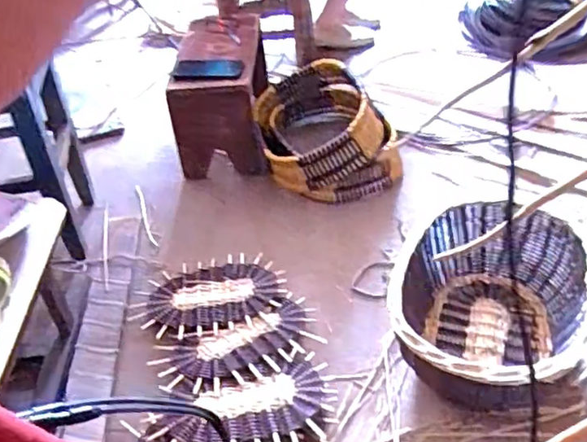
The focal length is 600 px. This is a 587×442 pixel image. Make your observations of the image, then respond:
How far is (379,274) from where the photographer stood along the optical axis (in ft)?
4.049

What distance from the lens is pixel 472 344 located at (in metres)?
1.084

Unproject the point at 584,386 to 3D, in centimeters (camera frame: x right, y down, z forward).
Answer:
(49.0, 27.7, 101.3)

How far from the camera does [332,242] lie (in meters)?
1.327

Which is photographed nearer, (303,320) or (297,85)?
(303,320)

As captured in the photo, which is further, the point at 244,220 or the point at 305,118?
the point at 305,118

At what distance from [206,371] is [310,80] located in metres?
0.902

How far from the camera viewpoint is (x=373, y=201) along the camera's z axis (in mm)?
1430

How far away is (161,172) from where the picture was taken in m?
1.585

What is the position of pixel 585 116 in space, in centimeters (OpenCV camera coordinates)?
(80.6, -28.7, 166.0)

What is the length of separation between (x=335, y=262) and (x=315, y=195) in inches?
8.92

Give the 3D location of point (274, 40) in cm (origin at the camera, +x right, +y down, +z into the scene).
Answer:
(-6.1, -57.4, 191.1)

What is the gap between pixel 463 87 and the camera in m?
2.067

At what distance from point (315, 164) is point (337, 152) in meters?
0.055

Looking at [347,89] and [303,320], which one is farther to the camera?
[347,89]

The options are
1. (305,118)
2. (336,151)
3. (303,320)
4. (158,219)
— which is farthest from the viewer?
(305,118)

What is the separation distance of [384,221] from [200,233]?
433 mm

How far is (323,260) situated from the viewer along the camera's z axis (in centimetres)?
127.4

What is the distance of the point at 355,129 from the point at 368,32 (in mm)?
918

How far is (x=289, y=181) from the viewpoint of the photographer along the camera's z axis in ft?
4.633

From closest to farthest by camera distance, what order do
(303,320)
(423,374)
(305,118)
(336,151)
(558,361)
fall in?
1. (558,361)
2. (423,374)
3. (303,320)
4. (336,151)
5. (305,118)

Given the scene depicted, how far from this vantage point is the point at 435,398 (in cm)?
100.7

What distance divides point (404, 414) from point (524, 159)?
0.810m
